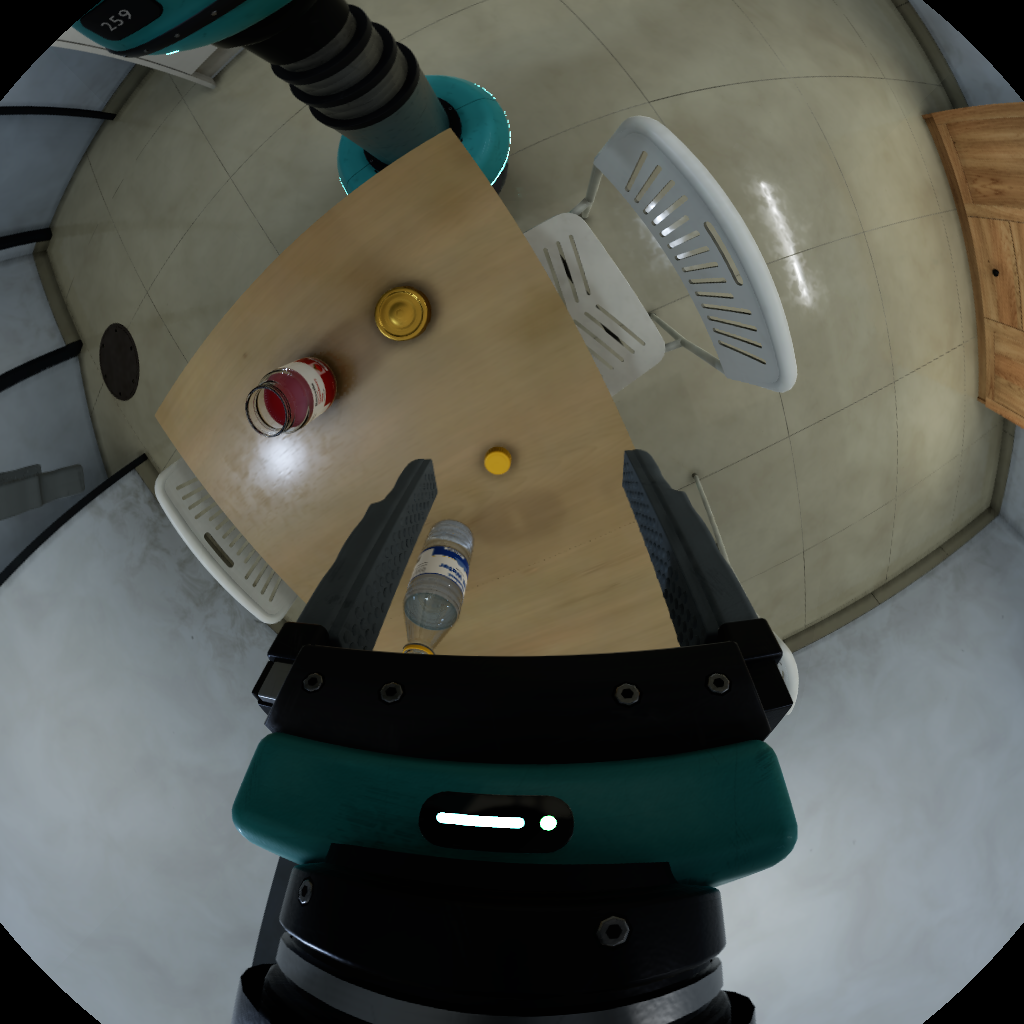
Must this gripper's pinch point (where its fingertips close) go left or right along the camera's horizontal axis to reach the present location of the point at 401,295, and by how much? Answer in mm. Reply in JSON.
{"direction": "left", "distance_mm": 121}

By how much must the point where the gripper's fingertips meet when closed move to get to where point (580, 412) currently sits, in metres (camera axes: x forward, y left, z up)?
(0.261, -0.070, 0.094)

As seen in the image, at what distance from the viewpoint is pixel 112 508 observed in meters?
1.092

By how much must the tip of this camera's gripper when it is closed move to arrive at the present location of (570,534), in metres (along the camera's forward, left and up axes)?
(0.349, -0.070, -0.047)

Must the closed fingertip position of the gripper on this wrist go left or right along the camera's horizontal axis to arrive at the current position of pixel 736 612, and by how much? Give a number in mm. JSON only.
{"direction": "right", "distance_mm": 43}

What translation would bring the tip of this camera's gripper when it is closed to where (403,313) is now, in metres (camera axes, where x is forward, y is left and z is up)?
(0.197, 0.119, 0.188)

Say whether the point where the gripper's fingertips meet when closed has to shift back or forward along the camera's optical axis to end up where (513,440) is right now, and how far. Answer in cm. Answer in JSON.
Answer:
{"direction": "forward", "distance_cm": 28.4}

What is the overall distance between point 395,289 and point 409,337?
0.179 feet

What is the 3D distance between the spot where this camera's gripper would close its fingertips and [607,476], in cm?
32.2

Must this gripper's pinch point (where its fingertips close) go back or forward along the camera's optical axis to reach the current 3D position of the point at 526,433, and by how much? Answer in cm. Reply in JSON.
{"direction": "forward", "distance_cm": 27.8}

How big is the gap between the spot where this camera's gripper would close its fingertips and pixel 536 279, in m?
0.288

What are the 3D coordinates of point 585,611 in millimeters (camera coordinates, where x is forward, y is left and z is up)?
(592, -114, -154)

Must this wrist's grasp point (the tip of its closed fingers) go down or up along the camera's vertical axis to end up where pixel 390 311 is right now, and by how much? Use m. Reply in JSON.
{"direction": "up", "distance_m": 0.192}

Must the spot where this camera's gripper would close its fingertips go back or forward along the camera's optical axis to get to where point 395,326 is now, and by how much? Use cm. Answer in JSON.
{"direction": "forward", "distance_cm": 20.6}

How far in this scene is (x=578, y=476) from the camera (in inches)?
18.54

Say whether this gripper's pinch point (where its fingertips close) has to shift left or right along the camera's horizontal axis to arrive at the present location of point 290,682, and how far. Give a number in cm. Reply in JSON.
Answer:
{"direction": "left", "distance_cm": 4.6}

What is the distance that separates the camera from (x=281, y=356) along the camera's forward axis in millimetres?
400

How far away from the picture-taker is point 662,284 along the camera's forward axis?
0.953 metres

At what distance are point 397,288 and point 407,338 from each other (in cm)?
5.6

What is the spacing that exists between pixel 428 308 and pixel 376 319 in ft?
0.188
